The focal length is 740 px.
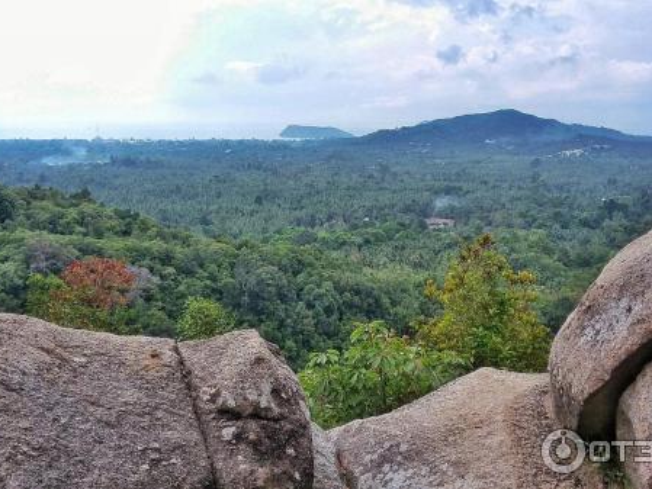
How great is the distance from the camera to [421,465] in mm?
7860

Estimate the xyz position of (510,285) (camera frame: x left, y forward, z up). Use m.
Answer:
(-3.67, 14.85, -0.81)

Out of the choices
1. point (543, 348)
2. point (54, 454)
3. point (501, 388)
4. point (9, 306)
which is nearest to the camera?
point (54, 454)

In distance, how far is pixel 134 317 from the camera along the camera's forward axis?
40.3 metres

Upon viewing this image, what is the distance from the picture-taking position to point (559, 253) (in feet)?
240

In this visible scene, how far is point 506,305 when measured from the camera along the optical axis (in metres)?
14.2

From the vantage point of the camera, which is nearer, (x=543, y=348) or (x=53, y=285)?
(x=543, y=348)

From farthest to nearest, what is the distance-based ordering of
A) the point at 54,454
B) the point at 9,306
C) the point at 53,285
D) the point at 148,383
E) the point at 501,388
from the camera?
the point at 9,306, the point at 53,285, the point at 501,388, the point at 148,383, the point at 54,454

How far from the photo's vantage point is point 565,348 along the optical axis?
766cm

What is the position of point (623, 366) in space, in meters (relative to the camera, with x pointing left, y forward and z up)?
(-2.70, 6.77, -1.11)

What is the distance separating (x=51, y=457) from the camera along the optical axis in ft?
19.3

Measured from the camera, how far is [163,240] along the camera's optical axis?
65306 mm

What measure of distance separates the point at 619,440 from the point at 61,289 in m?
20.3

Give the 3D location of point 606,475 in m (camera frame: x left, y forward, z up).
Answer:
(-2.66, 7.09, -2.19)

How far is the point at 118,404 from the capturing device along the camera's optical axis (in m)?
6.67

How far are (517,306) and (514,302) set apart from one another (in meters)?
0.19

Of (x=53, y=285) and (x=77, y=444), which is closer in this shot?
(x=77, y=444)

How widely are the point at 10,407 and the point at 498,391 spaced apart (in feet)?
18.0

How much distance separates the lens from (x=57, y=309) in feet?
71.5

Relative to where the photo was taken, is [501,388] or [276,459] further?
[501,388]

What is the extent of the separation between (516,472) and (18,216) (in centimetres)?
6713

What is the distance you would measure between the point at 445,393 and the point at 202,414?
3.69 meters

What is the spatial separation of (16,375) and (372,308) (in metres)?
49.3
